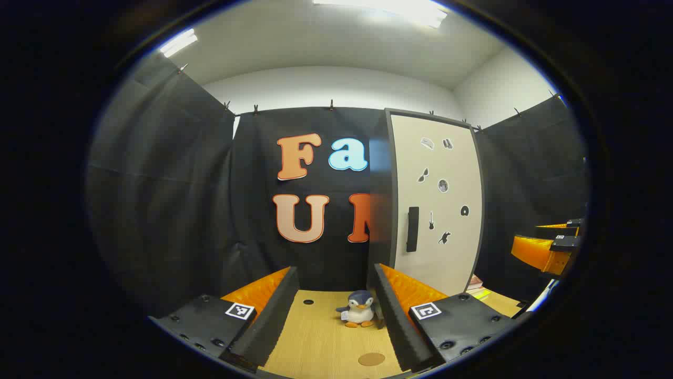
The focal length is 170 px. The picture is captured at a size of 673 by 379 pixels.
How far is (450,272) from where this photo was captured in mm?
435

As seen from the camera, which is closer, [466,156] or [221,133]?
[466,156]

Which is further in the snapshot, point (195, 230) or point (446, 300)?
point (195, 230)

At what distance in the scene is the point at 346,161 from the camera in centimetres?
100.3

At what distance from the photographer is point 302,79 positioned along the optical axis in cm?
135.2

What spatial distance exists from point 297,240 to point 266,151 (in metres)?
0.67

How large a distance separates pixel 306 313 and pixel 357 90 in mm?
2028

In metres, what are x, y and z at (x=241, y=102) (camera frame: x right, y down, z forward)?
(-0.927, -1.010, 1.263)

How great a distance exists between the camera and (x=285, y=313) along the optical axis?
0.09 metres

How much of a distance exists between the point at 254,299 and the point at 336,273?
0.94 m

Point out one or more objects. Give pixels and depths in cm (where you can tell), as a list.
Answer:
- round brown coaster [371,359]
- small penguin toy [359,309]: 51.1 cm

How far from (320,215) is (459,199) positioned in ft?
2.32

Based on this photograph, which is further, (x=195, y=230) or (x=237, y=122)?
(x=237, y=122)

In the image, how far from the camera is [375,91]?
1398 millimetres

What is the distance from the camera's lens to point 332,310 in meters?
0.65

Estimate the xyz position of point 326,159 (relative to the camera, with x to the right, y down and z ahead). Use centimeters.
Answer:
(-5.0, -22.8, 100.7)

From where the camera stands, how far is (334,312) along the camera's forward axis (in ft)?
2.06

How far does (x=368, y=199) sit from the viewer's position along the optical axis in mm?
927
